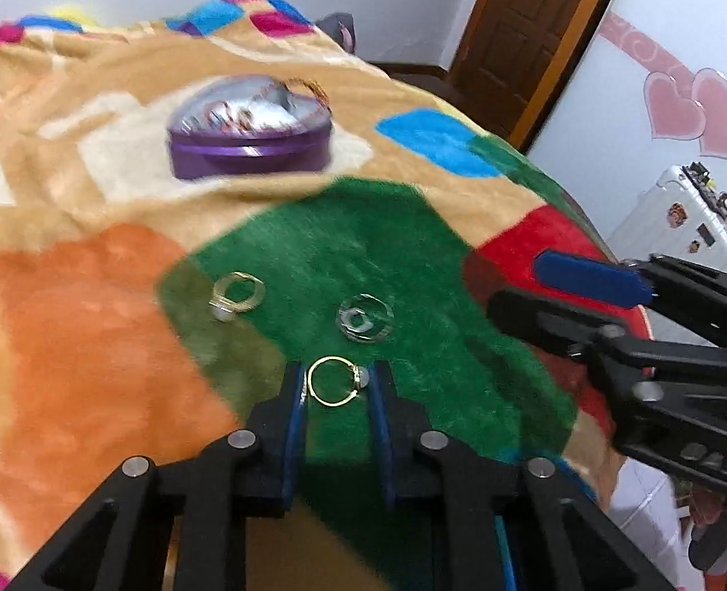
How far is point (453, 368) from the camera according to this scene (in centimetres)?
14.3

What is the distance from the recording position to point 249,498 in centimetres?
6.6

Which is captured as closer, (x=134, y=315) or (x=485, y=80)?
(x=134, y=315)

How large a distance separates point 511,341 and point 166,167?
0.721 feet

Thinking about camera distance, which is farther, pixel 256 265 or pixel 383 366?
pixel 256 265

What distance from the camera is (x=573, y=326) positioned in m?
0.101

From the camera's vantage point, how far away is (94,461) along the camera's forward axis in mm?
70

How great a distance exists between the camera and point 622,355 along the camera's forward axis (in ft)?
0.256

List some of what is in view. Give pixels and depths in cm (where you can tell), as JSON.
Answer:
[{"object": "wooden door", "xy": [528, 10], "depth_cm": 123.0}, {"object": "white cabinet", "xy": [684, 224]}, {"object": "purple heart-shaped tin", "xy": [251, 136], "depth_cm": 17.1}, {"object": "silver ring", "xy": [365, 317]}, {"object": "gold ring", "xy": [335, 389]}, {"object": "stone", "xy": [236, 294], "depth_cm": 14.2}]

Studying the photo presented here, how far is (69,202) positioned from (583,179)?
4.112 feet

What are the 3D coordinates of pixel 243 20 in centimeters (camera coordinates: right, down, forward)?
(-22.6, -53.9, 50.9)

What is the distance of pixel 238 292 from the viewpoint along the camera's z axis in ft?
0.469

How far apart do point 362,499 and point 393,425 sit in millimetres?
36

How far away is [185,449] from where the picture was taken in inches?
3.51

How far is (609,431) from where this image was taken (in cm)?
14.8

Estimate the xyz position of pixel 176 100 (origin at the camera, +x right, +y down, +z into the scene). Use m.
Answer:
(-0.145, -0.154, 0.220)

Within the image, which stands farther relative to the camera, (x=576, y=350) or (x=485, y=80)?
(x=485, y=80)

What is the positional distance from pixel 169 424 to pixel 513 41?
2104 millimetres
